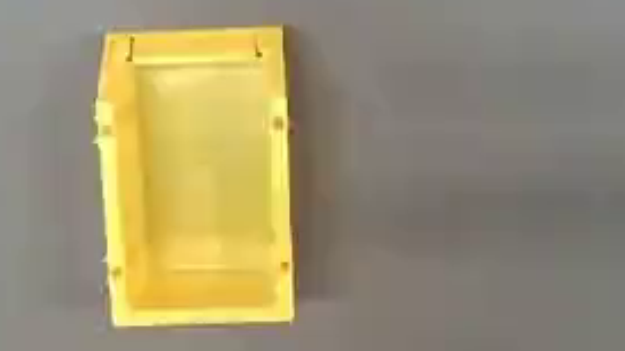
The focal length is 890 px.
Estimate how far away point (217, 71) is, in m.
0.593
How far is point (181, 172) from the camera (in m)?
0.607
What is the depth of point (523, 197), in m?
0.609
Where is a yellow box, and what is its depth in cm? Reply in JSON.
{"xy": [192, 176], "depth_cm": 60.7}
